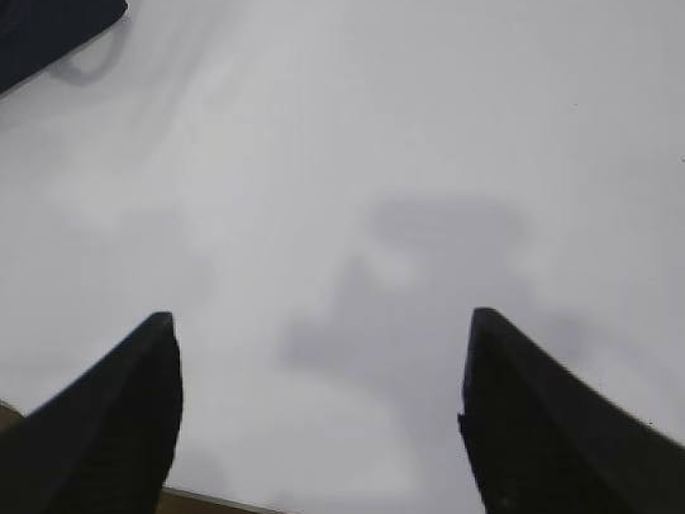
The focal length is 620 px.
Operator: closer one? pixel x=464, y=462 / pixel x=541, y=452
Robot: Pixel x=541, y=452 is in front.
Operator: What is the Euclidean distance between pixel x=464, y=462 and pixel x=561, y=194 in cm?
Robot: That's roughly 20.1cm.
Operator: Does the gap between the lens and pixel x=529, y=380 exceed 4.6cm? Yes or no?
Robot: Yes
